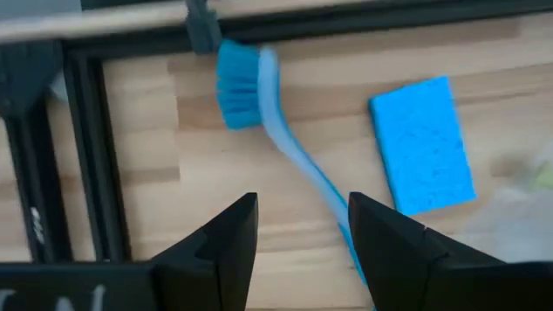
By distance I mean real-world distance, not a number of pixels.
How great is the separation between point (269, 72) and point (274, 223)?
0.420ft

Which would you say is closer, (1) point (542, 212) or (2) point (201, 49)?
(2) point (201, 49)

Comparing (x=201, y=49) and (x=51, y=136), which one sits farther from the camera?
(x=51, y=136)

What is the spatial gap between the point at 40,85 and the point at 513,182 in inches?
15.72

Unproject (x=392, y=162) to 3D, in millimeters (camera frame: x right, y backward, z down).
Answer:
(95, -230, 6)

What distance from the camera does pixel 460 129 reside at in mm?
238

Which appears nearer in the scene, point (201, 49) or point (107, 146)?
point (201, 49)

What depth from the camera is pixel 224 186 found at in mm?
249

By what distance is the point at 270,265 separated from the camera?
25.3 centimetres

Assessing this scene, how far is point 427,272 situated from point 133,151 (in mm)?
248

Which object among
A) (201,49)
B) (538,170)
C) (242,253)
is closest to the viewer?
(242,253)

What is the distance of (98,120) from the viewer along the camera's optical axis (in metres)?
0.233

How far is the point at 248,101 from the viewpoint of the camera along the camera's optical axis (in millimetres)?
215

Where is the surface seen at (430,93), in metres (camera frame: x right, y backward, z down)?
(0.123, -0.223, -0.049)

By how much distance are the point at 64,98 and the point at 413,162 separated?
11.36 inches

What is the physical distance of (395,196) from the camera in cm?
23.4

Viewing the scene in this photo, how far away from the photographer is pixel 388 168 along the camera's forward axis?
232 millimetres

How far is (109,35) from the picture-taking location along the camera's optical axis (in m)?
0.225

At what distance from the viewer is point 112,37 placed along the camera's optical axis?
22.5 centimetres

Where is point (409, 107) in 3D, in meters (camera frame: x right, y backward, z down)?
(0.107, -0.225, -0.038)

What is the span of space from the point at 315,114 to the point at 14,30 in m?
0.251

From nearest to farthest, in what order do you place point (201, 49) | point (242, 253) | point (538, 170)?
point (242, 253) → point (201, 49) → point (538, 170)

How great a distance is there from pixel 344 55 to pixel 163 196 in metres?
0.199
